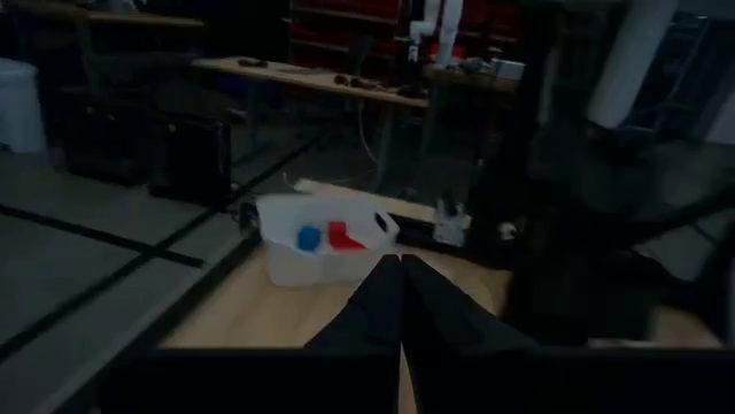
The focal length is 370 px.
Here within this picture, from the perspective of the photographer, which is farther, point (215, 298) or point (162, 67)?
point (162, 67)

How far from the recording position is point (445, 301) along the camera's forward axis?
0.07 metres

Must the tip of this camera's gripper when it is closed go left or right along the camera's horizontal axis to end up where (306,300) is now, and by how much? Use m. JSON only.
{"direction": "left", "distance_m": 0.097}

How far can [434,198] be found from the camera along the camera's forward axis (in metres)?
2.88

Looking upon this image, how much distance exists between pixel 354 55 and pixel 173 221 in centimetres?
211.1

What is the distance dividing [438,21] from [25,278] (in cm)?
254.9

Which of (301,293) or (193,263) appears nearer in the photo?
(301,293)

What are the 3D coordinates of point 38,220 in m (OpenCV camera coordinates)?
(-1.801, 0.054, 1.997)

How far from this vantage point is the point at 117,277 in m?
1.69

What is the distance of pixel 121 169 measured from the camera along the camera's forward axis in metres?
2.45

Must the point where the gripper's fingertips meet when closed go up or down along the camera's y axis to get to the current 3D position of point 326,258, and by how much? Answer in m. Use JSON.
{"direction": "down", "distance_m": 0.048}

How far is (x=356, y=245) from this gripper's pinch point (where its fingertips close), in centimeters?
50.4

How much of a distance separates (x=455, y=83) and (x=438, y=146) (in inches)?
20.30

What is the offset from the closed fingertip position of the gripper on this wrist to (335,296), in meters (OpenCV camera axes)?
(-0.058, 0.102, 0.414)

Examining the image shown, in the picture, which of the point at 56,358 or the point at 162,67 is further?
the point at 162,67

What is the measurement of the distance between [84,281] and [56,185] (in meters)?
1.12

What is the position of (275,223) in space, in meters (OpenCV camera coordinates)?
(-0.147, 0.021, 0.577)

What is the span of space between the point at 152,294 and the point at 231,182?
3.790 feet

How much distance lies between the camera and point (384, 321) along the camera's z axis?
6.6 centimetres

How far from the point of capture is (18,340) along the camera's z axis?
1.34 m

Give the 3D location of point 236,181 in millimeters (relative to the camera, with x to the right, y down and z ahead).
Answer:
(-968, -211, 2683)

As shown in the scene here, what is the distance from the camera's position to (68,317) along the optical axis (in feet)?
4.76

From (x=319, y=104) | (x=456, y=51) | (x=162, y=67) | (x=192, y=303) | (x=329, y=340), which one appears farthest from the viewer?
(x=319, y=104)

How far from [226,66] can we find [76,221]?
146.1 centimetres

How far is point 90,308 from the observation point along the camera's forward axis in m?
1.51

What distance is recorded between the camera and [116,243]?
6.287ft

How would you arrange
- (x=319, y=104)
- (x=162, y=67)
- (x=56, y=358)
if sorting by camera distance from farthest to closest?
(x=319, y=104), (x=162, y=67), (x=56, y=358)
